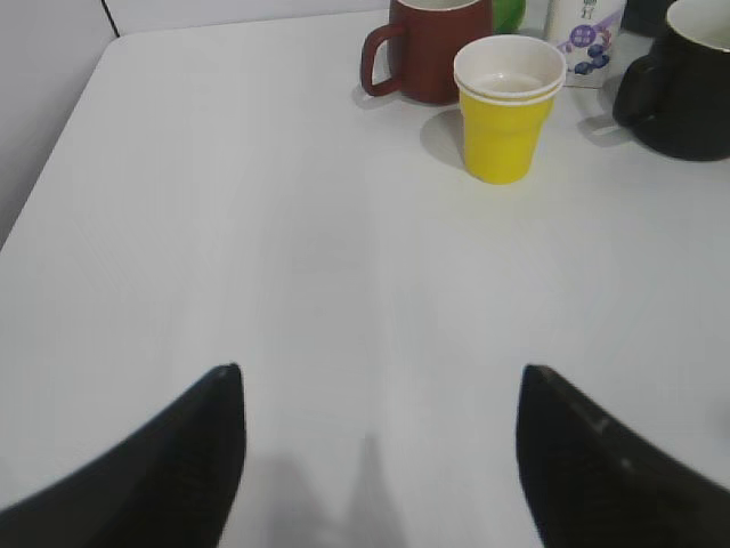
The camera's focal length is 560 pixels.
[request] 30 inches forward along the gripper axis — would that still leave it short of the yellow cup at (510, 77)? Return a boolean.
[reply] false
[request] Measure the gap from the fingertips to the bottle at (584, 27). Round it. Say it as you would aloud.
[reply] seventeen inches
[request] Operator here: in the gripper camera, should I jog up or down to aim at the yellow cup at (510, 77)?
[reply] up
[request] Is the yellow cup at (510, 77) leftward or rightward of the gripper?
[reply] right
